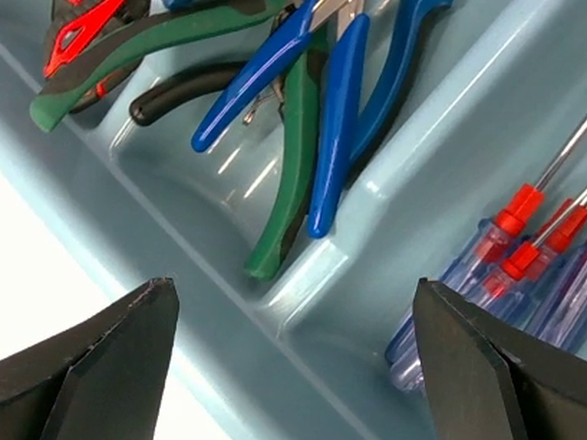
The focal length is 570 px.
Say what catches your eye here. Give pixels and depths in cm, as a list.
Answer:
- teal tray [197, 251]: 26.0 cm

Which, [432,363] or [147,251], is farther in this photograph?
[147,251]

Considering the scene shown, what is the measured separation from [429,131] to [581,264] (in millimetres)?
94

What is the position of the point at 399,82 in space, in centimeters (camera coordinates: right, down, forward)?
(4.7, -6.1, 25.0)

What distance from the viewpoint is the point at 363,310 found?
0.261 meters

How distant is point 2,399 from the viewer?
0.070 metres

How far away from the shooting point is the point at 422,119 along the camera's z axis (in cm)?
19.8

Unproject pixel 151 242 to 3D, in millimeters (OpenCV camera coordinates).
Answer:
(-62, 10, 249)

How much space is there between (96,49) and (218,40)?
6.2cm

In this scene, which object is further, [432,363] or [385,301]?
[385,301]

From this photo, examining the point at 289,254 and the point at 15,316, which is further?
the point at 15,316

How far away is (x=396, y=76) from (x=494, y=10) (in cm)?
5.3

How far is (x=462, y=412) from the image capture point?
10.5 centimetres

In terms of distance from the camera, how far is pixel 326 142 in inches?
8.86

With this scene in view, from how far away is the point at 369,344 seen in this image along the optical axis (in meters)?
0.265

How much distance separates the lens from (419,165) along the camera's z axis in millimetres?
201

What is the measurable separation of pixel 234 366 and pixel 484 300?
0.109 m

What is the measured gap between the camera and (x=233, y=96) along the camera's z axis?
256 millimetres
